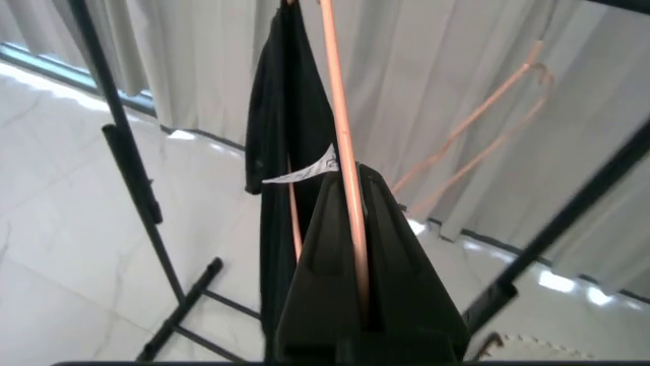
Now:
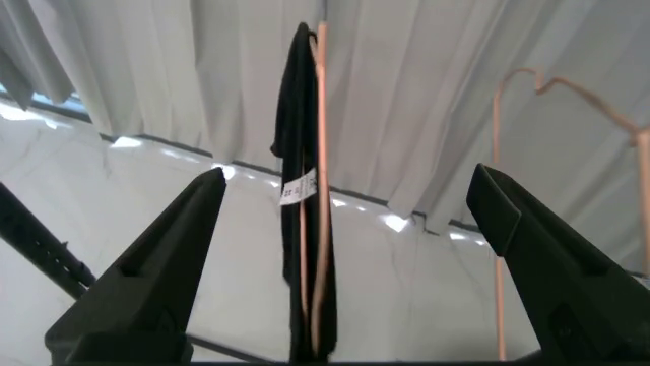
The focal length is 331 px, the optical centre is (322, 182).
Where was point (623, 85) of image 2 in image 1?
[624, 111]
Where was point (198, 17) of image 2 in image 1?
[260, 32]
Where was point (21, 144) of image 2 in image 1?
[97, 129]
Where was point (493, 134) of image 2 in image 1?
[505, 147]
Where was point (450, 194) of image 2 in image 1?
[462, 204]
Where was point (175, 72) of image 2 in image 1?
[233, 76]
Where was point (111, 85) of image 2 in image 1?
[177, 84]
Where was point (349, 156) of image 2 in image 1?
[375, 161]
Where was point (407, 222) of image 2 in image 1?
[423, 227]
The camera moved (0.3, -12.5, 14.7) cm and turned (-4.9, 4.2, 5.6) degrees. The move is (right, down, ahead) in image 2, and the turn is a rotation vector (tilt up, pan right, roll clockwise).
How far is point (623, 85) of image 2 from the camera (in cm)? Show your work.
In image 1: (624, 111)
Lens distortion: small
Without the rotation = (624, 111) rotated by (4.9, -4.2, -5.6) degrees = (580, 59)
Disparity in x = 580 - 623 = -43 px
Pixels from centre = 580 - 322 = 258 px
Depth = (focal length · move right - pixels from centre · move ahead) / disparity = (331 · 0.3 - 258 · 14.7) / (-43) = (99.3 - 3792.6) / (-43) = -3693.3 / (-43) = 85.9 cm
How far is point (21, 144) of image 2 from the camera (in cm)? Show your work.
In image 1: (97, 129)
Lens distortion: small
Without the rotation = (97, 129) rotated by (4.9, -4.2, -5.6) degrees = (50, 121)
Disparity in x = 50 - 21 = 29 px
Pixels from centre = 50 - 322 = -272 px
Depth = (focal length · move right - pixels from centre · move ahead) / disparity = (331 · 0.3 - (-272) · 14.7) / 29 = (99.3 - (-3998.4)) / 29 = 4097.7 / 29 = 141.3 cm
